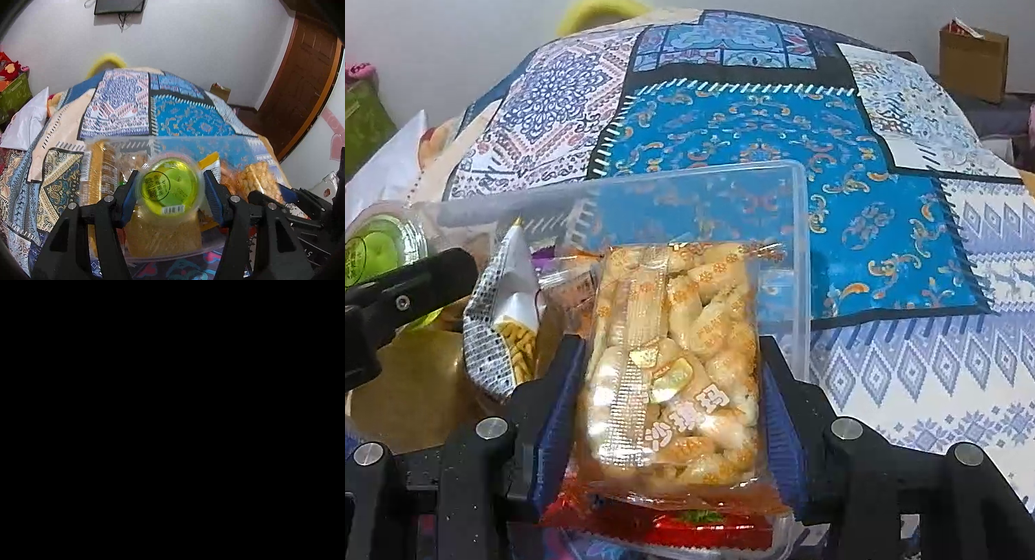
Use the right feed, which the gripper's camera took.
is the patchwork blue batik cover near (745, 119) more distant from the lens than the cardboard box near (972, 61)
no
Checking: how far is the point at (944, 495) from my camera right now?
approximately 6.0 centimetres
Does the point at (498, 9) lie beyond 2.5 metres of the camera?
no
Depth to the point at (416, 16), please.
approximately 102.4 centimetres
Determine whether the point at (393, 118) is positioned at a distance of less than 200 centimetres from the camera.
yes
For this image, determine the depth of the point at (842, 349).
approximately 19.7 centimetres
